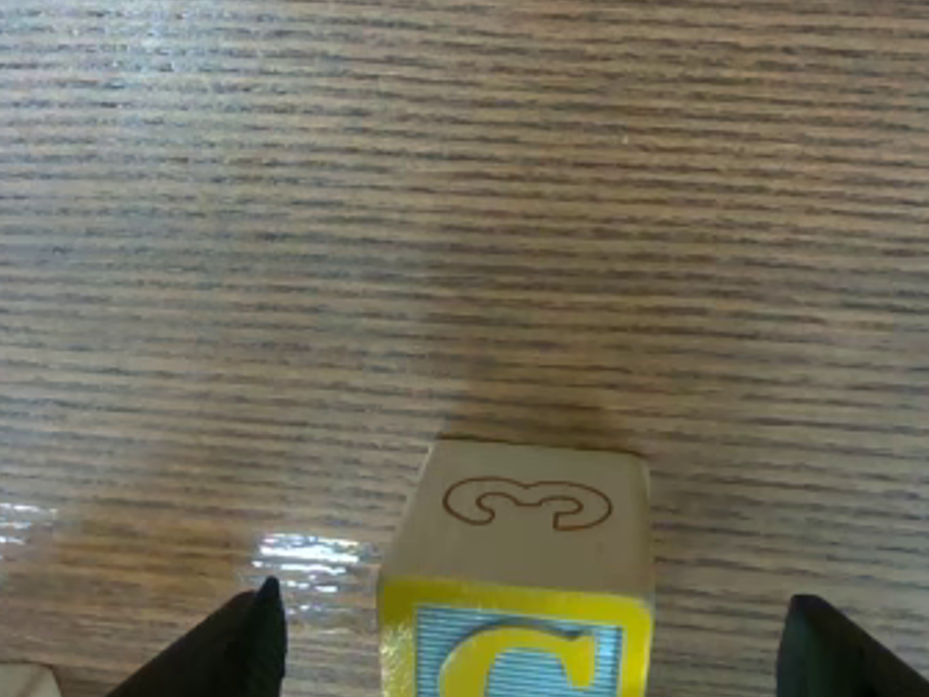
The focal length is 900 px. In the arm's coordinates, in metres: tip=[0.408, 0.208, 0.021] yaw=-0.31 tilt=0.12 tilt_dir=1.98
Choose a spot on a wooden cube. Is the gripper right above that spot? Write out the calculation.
Wooden cube: at (518, 573)
Spot straight below the gripper: (528, 636)
Gap right in the picture: about -0.001 m
Gap up in the picture: about 0.007 m
Picture right, in the arm's axes = (cos(yaw), sin(yaw)) = (cos(-0.31), sin(-0.31)) = (0.952, -0.305)
Picture up, in the arm's axes = (-sin(yaw), cos(yaw)) = (0.305, 0.952)
Move = gap right * picture right + gap up * picture up = -0.001 * (0.952, -0.305) + 0.007 * (0.305, 0.952) = (0.001, 0.007) m
Target = tip + move = (0.408, 0.208) + (0.001, 0.007) = (0.409, 0.215) m
Length of the move = sqrt(0.001^2 + 0.007^2) = 0.007 m
Lined up (within 0.02 m)? 0.007 < 0.02, so yes
